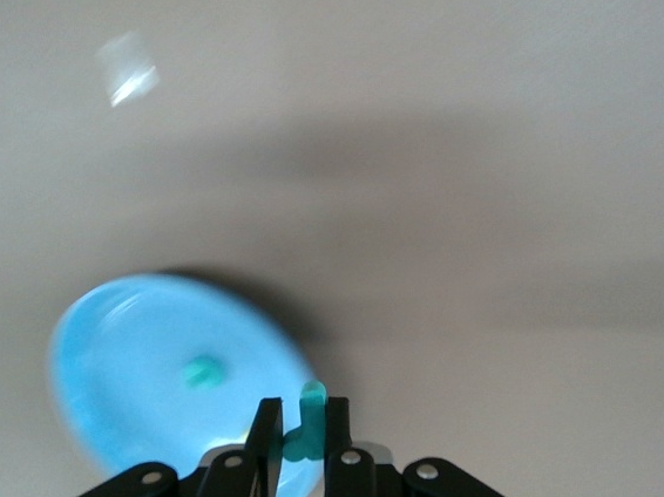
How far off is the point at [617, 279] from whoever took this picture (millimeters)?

About 223 millimeters.

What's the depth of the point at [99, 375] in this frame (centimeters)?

About 32.9 centimeters.

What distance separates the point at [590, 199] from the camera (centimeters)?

About 21.4 centimeters.

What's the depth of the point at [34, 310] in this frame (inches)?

About 13.1 inches.

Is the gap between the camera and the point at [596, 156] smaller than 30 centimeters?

Yep.

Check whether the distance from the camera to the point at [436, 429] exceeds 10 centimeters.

Yep.

